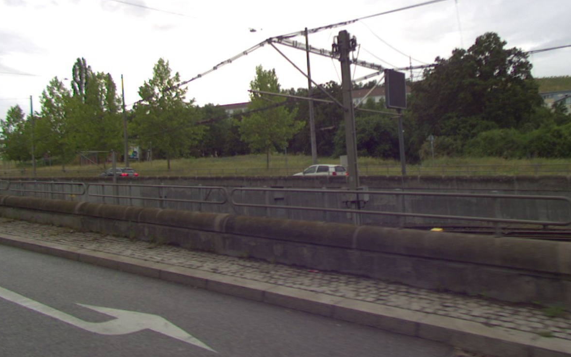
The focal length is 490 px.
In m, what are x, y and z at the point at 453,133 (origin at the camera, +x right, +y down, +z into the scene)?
(16.40, -4.34, 46.96)

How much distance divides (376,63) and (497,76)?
33848 mm

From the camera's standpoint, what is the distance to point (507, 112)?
46023 mm

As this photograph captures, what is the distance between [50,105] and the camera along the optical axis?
7038 centimetres

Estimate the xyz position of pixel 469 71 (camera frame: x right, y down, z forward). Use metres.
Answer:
(17.92, -10.13, 46.60)

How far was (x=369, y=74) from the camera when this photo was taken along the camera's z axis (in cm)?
1976

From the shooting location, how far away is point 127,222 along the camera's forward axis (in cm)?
945

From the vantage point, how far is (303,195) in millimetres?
25907

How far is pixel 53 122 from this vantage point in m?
72.1

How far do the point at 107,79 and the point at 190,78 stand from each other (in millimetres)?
54466

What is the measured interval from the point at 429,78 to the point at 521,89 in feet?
39.1

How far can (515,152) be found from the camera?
40673 millimetres

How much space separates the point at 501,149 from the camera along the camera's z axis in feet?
135

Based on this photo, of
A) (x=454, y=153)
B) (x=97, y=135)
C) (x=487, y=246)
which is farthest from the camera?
(x=97, y=135)

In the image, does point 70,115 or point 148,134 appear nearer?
point 148,134

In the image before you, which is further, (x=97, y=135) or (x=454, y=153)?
(x=97, y=135)

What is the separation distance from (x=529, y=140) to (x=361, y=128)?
19.7m

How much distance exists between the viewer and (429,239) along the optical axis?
17.2 metres

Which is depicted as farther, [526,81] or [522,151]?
[526,81]

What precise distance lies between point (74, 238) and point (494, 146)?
129ft

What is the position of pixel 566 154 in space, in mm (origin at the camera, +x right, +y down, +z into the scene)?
(22566, -1921, 38260)

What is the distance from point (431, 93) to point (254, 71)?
1973 centimetres

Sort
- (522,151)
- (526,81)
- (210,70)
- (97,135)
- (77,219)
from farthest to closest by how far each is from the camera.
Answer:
(97,135)
(526,81)
(522,151)
(210,70)
(77,219)
